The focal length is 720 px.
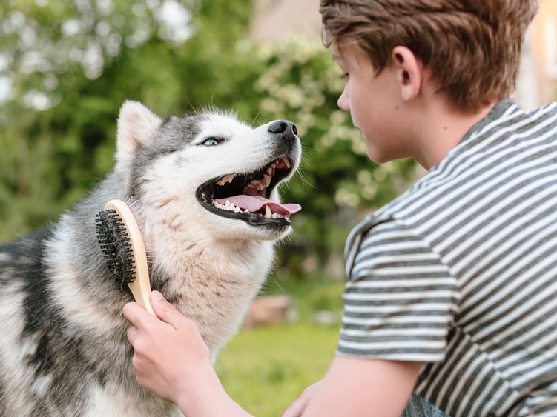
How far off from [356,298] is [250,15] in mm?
17232

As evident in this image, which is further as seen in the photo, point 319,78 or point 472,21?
point 319,78

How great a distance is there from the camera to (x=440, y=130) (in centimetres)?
163

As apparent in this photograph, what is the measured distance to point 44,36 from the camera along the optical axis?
11862 mm

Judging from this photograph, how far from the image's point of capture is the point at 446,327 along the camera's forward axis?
52.6 inches

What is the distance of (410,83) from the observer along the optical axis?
155 centimetres

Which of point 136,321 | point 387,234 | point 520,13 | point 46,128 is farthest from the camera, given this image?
point 46,128

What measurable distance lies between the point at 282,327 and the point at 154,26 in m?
6.24

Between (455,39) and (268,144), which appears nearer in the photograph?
(455,39)

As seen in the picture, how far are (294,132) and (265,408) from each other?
6.77ft

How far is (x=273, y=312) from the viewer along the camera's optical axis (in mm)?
9482

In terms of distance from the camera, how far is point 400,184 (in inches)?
513

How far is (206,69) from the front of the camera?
12.4 m

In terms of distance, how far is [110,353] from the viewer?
228 cm

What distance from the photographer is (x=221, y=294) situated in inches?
95.9

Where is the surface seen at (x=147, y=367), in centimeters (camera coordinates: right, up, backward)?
(-34, -41, -184)

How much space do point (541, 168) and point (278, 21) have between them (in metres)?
18.1

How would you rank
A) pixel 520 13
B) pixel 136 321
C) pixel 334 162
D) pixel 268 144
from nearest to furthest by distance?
1. pixel 520 13
2. pixel 136 321
3. pixel 268 144
4. pixel 334 162

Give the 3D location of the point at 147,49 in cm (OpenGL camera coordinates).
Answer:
(-226, 273, -1223)

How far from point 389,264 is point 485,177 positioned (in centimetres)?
26

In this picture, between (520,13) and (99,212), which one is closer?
(520,13)

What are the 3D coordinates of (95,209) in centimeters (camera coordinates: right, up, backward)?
(-67, -1, -260)

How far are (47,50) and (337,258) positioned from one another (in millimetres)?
6264
